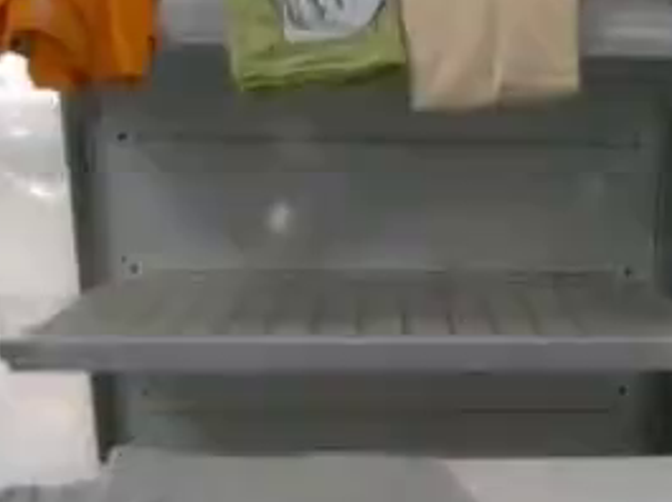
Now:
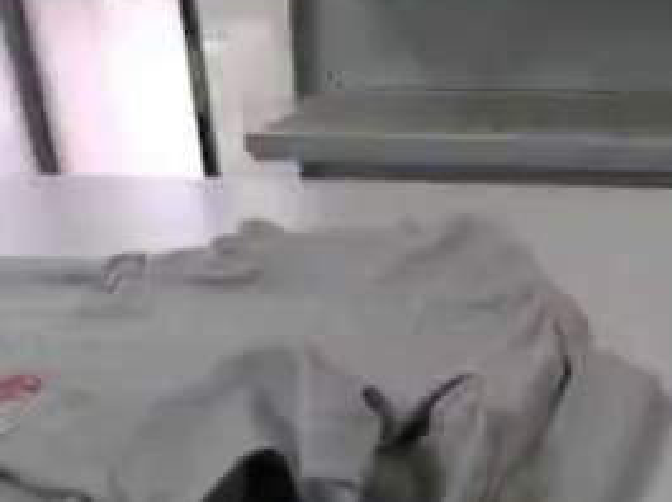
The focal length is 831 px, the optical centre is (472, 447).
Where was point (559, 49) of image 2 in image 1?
[383, 229]
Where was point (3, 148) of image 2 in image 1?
out of view
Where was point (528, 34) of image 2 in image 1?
[349, 214]
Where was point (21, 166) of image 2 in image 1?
out of view
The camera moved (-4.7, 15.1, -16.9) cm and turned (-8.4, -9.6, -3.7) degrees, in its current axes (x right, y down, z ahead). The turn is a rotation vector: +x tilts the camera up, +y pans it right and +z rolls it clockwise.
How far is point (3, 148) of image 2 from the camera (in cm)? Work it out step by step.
In image 1: out of view, so can't triangulate
Estimated depth ~ 186.3 cm
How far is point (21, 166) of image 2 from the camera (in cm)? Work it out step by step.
In image 1: out of view, so can't triangulate
Estimated depth ~ 187.3 cm
